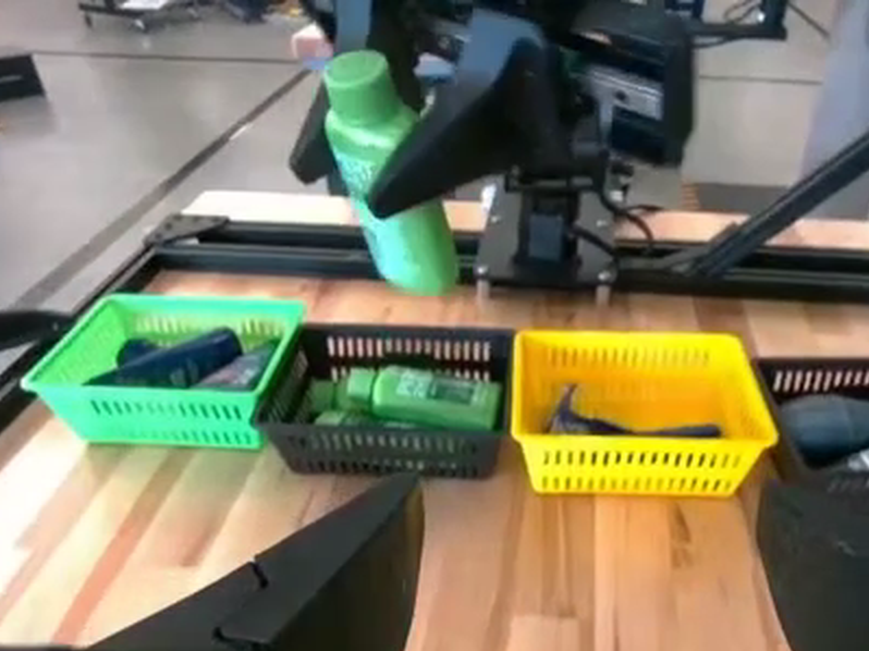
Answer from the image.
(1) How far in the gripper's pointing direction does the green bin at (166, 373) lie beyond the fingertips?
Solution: Roughly 34.4 cm.
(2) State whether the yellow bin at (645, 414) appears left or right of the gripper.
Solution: Pretty sure it's right.
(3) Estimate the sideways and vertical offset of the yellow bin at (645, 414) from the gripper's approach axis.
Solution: You'd move 7.2 cm to the right and 13.0 cm down.
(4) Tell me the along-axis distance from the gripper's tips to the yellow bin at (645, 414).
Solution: It's 37.9 cm.
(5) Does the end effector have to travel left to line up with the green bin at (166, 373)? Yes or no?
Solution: yes
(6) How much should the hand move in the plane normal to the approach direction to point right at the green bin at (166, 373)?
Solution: The in-plane displacement from the gripper axis to the green bin at (166, 373) amounts to 25.1 cm to the left and 8.8 cm down.
